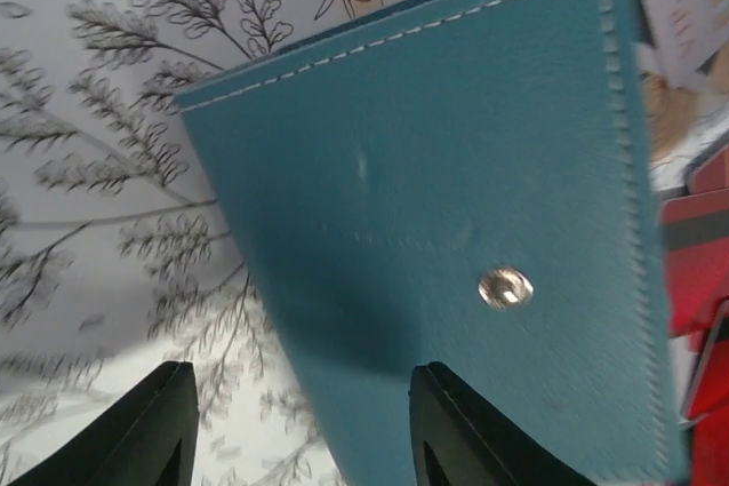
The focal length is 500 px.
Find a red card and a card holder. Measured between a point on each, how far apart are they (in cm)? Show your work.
Red card: at (720, 223), depth ≈ 17.3 cm
Card holder: at (421, 148), depth ≈ 8.3 cm
Offset in the image plane ≈ 13.0 cm
Depth offset = 17.3 - 8.3 = 9.0 cm
Total distance = sqrt(offset in the image plane^2 + depth offset^2) = sqrt(13.0^2 + 9.0^2) = 15.8 cm
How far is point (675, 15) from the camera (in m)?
0.14
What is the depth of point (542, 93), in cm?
7.5
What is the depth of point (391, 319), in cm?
9.9
